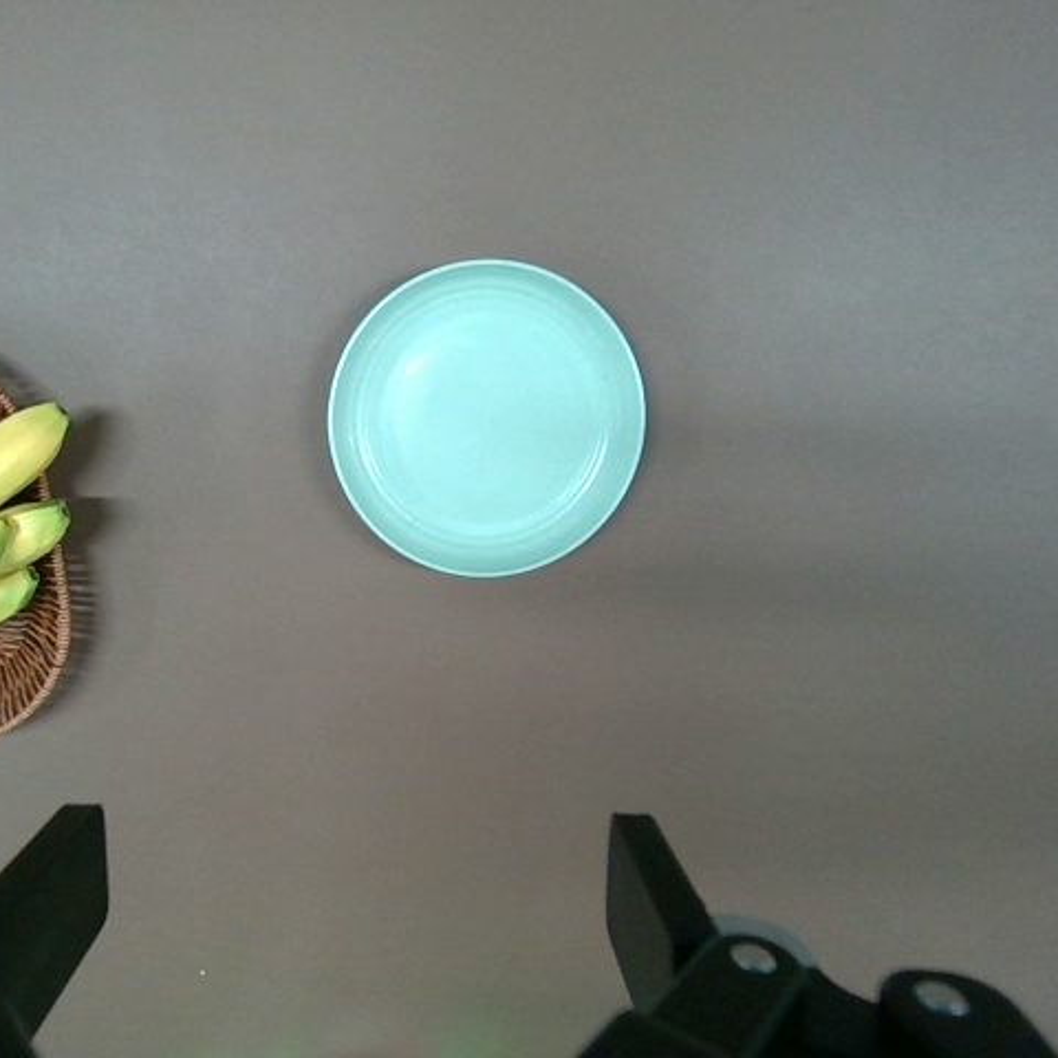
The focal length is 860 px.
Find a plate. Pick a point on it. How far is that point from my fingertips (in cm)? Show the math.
Where the fingertips would meet: pixel (358, 861), depth ≈ 16.4 cm
Plate: pixel (486, 406), depth ≈ 55.1 cm
Ahead = object depth - fingertip depth = 55.1 - 16.4 = 38.7 cm
Right of the fingertips ≈ 5.8 cm
Down from the fingertips ≈ -14.7 cm
Straight-line distance = sqrt(ahead^2 + right^2 + down^2) = sqrt(38.7^2 + 5.8^2 + (-14.7)^2) = 41.8 cm
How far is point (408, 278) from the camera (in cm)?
54.0
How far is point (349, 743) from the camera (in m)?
0.613
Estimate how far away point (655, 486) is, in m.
0.566
